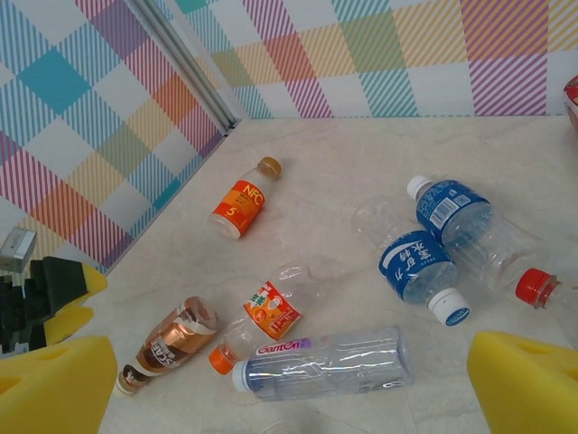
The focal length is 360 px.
- Give the depth of the brown bottle relative to the camera. (Unit: m)
= 0.429
- real length of the brown bottle? (Unit: m)
= 0.162
- Ignore everything else; how wide is the brown bottle? (Unit: m)
= 0.054
